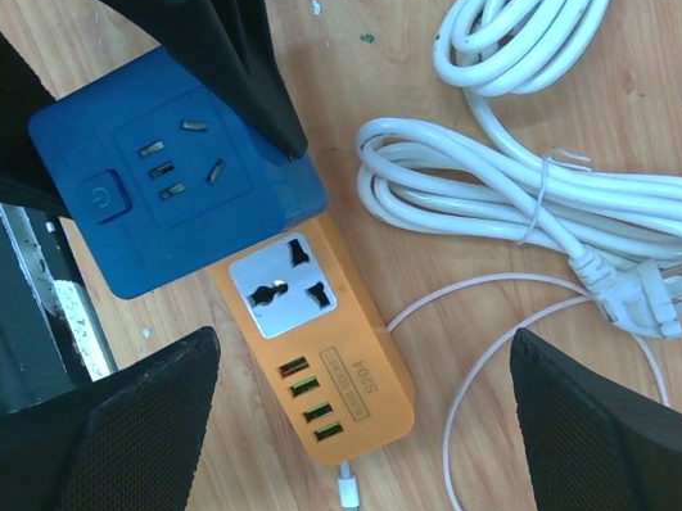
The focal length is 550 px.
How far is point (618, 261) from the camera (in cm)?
24.6
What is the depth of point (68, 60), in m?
0.23
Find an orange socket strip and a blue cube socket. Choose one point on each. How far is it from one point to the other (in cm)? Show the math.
Orange socket strip: at (289, 283), depth ≈ 21.9 cm
Blue cube socket: at (180, 189), depth ≈ 15.1 cm
Offset across the image ≈ 3.3 cm
Depth offset = 21.9 - 15.1 = 6.8 cm
Total distance = sqrt(offset across the image^2 + depth offset^2) = sqrt(3.3^2 + 6.8^2) = 7.6 cm
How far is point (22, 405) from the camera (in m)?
0.26
